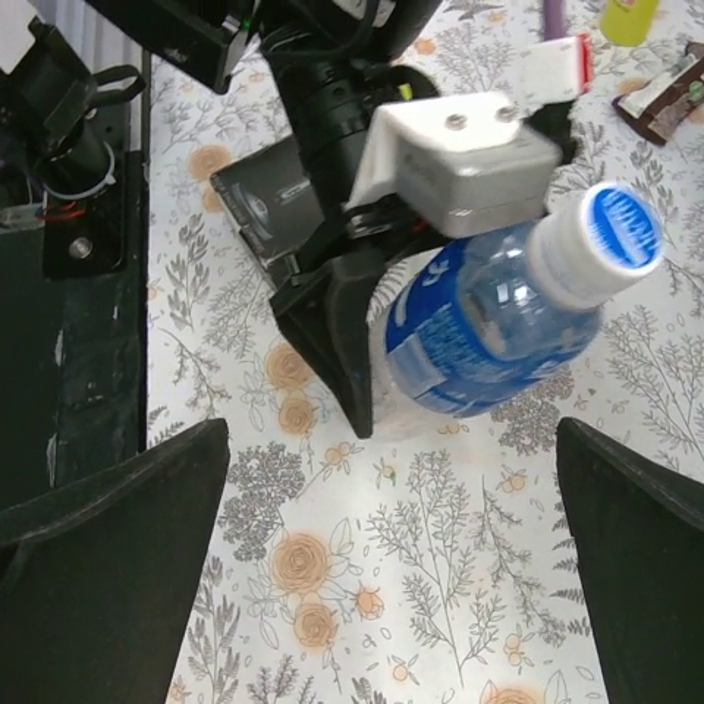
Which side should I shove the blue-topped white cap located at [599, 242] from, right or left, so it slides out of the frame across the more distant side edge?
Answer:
right
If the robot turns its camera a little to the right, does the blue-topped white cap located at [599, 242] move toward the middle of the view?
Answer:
yes
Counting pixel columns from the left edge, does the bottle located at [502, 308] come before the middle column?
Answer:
no
